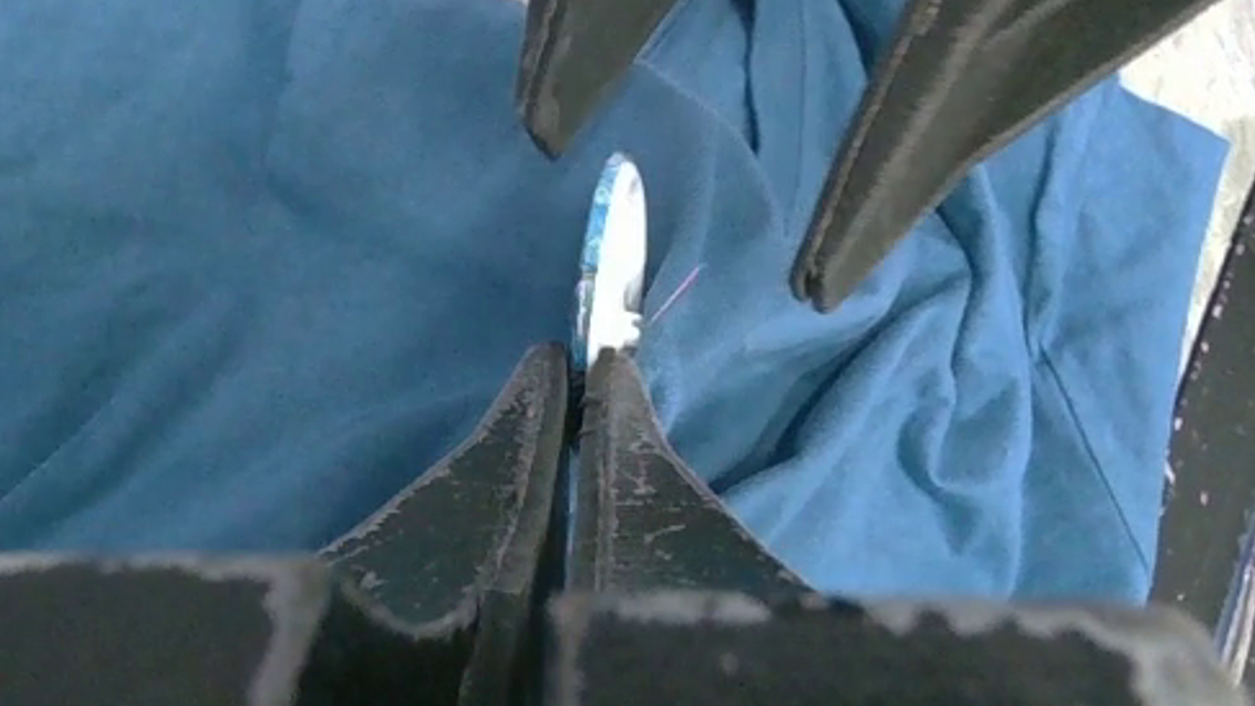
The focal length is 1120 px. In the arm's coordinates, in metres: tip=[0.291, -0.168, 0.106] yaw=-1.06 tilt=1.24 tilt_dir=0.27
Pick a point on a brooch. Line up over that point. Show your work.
Brooch: at (612, 235)
Spot straight below the gripper: (345, 436)
Offset right in the image ≈ 0.000 m
Offset up in the image ≈ 0.019 m
Image right, in the arm's axes = (cos(yaw), sin(yaw)) = (cos(-1.06), sin(-1.06)) = (0.489, -0.872)
Image up, in the arm's axes = (-sin(yaw), cos(yaw)) = (0.872, 0.489)
Move = offset right · image right + offset up · image up = 0.000 · (0.489, -0.872) + 0.019 · (0.872, 0.489) = (0.017, 0.009) m
New position = tip + move = (0.291, -0.168) + (0.017, 0.009) = (0.308, -0.159) m
Length of the move = √(0.017² + 0.009²) = 0.019 m
Lined up before the move (within 0.02 m)? 0.019 < 0.02, so yes
